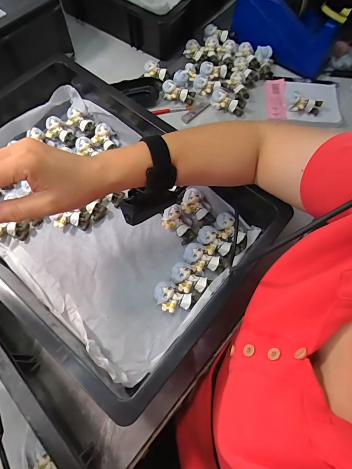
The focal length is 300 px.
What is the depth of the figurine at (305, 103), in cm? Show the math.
Edges: (293, 94), (322, 104)
Actual size ≈ 5.5 cm
Size in the image = √((322 - 293)² + (104 - 94)²) = 31 px
Distance from the camera = focal length · actual size / size in the image = 300 · 5.5 / 31 = 53.2 cm
